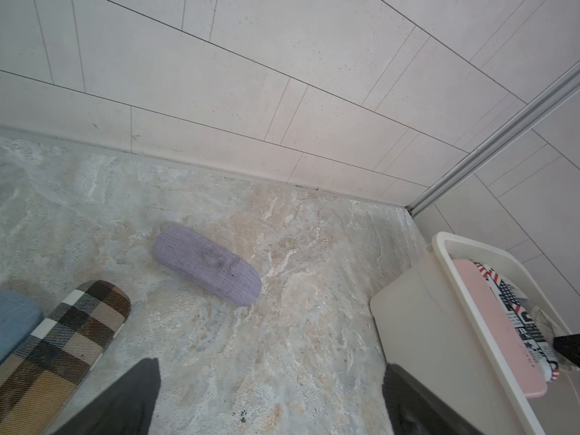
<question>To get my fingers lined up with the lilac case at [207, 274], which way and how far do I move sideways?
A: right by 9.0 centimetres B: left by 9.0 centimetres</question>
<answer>B</answer>
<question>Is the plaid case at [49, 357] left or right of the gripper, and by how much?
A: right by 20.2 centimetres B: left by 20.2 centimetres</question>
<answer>B</answer>
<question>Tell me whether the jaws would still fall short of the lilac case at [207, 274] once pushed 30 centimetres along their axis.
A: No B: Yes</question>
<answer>A</answer>
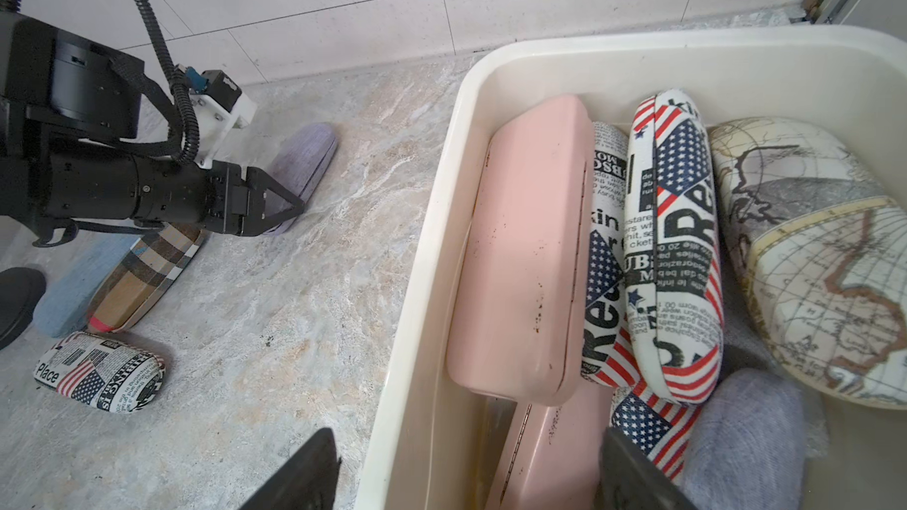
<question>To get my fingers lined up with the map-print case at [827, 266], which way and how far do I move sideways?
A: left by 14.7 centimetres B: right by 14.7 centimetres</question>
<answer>B</answer>
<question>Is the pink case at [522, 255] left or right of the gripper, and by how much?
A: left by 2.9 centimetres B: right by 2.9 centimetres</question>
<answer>B</answer>
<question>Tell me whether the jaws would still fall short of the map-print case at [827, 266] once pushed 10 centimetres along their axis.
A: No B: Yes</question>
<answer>A</answer>
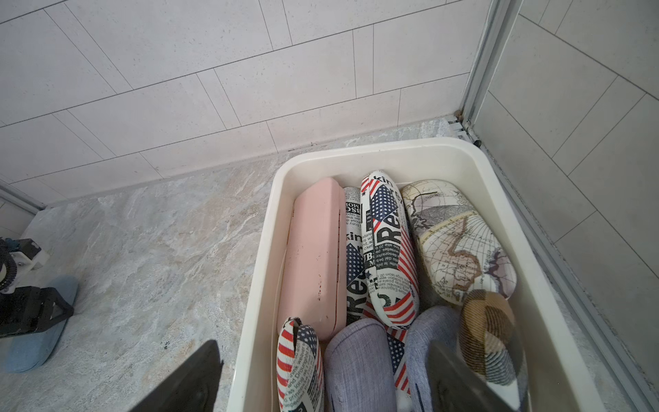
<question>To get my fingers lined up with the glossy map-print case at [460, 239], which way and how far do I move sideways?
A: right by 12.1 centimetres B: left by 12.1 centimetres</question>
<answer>A</answer>
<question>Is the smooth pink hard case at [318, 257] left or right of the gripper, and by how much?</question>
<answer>left by 0.3 centimetres</answer>
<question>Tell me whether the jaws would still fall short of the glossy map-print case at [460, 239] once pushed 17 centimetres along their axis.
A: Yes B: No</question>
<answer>B</answer>
